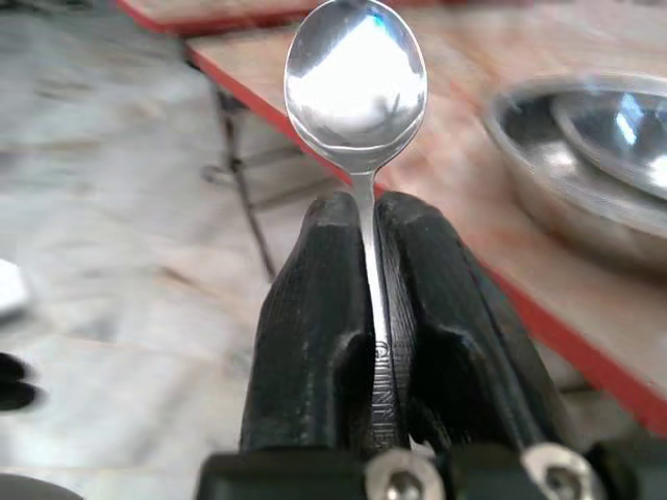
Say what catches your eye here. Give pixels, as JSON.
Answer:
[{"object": "steel spoon", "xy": [355, 83]}]

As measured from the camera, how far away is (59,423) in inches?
36.73

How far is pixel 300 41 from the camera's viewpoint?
12.1cm

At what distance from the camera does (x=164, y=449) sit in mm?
901

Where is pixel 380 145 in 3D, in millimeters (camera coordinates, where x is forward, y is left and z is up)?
(117, -13, 28)

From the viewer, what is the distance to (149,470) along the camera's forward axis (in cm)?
87.7

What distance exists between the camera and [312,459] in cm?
6.9

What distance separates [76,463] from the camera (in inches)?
34.90

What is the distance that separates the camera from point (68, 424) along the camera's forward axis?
3.056 ft

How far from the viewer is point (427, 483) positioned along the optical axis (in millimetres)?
67
